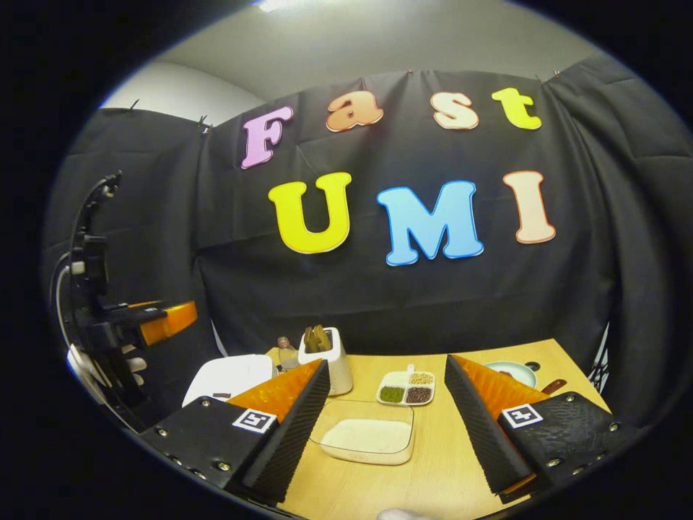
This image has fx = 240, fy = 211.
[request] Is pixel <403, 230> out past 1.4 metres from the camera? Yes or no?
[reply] No
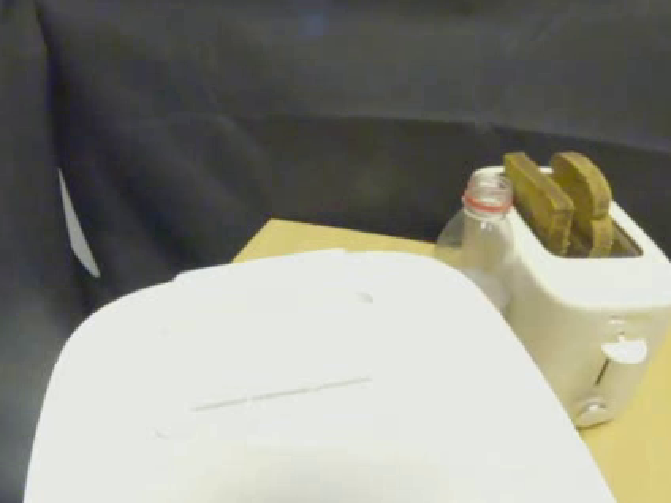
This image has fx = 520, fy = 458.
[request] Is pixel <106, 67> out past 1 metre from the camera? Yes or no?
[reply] No
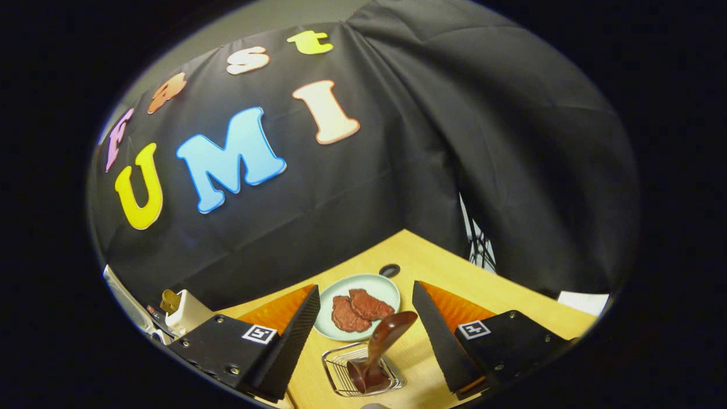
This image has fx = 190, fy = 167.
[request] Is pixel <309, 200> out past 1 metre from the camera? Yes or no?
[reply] No
